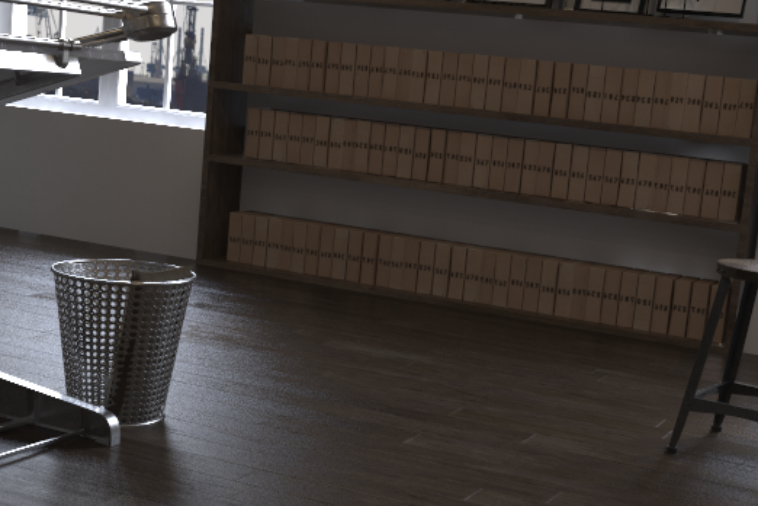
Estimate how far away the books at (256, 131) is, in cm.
585.3
